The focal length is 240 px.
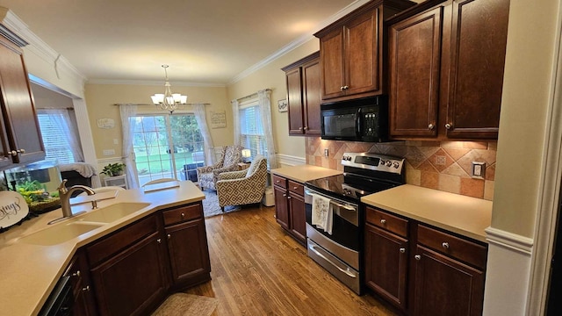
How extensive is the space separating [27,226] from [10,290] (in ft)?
3.08

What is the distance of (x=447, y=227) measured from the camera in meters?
1.39

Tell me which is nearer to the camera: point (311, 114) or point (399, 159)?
point (399, 159)

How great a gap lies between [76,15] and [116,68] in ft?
7.42

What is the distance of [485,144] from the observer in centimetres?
164

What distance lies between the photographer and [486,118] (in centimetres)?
141

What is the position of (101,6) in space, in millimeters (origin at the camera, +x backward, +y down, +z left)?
(-2291, -1464, 1735)

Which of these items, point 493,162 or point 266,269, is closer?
point 493,162

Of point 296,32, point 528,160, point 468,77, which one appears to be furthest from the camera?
point 296,32

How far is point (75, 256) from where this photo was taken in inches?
55.3

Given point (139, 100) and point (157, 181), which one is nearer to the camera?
point (157, 181)

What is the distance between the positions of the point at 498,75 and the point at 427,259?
1.17m

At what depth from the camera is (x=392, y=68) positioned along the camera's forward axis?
1.93 m

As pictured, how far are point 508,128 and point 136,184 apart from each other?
6.63 meters

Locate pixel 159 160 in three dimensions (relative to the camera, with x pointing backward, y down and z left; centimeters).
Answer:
(-615, 6, 316)

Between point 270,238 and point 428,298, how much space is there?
205 cm

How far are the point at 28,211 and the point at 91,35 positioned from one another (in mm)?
2290

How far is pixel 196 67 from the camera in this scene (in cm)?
470

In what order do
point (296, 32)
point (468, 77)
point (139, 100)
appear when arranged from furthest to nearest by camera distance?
point (139, 100)
point (296, 32)
point (468, 77)

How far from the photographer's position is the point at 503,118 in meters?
1.08

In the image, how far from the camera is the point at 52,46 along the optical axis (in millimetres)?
3244

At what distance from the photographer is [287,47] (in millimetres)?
3834

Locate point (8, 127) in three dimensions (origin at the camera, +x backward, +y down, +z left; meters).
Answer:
(-1.57, -0.20, 1.80)
